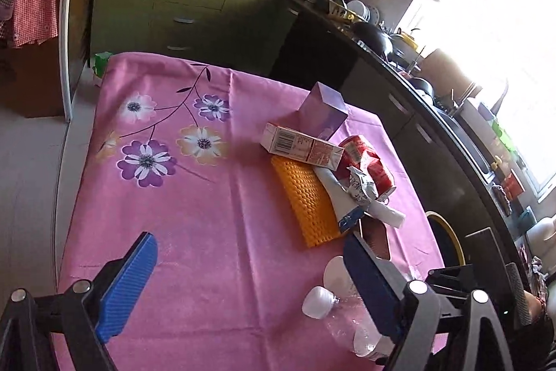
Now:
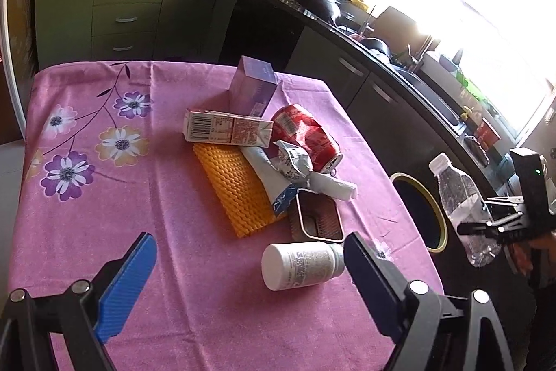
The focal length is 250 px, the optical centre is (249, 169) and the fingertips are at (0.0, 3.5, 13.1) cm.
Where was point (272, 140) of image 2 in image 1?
[341, 165]
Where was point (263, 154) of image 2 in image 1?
[333, 176]
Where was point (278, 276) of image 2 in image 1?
[337, 285]
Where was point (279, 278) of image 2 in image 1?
[338, 288]
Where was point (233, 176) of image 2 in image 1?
[308, 191]
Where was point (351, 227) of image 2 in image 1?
[394, 253]
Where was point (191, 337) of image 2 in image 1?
[259, 332]
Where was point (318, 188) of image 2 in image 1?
[374, 214]
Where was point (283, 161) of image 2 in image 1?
[353, 185]
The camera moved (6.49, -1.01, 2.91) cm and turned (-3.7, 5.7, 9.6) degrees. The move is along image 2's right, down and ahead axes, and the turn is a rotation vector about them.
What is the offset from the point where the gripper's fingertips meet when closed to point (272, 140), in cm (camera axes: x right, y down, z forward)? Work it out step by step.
In image 1: (341, 165)
Lens distortion: too large to triangulate
Depth by eye ≈ 35.7 cm
Right of the camera = (x - centre x) * depth / focal length = (272 - 249) * 35.7 / 250 = 3.3 cm
Down from the camera = (y - centre y) * depth / focal length = (140 - 169) * 35.7 / 250 = -4.1 cm
Offset = (right, down, depth) - fingertips = (3.3, -4.1, 35.7) - (0.0, 3.5, 13.1) = (3.3, -7.6, 22.6) cm
Between the fingers? no
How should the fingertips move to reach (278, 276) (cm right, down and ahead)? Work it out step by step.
In image 1: (337, 285)
Lens distortion: too large to triangulate
Depth by eye ≈ 21.4 cm
Right of the camera ≈ 2.7 cm
Down from the camera ≈ 9.8 cm
Offset = (right, down, depth) - fingertips = (2.7, 9.8, 21.4) - (0.0, 3.5, 13.1) = (2.7, 6.3, 8.3) cm
Between the fingers? no
